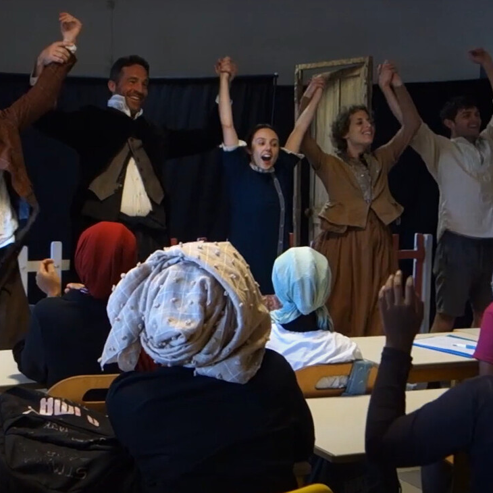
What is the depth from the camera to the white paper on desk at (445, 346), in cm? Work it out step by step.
Edges: (415, 339), (474, 353)
Actual span parallel to the image plane: about 20.5 cm
Apparent span = sqrt((474 - 415)^2 + (353 - 339)^2) = 61 px
Focal length: about 920 px
Depth = focal length * actual span / apparent span = 920 * 20.5 / 61 = 309.2 cm
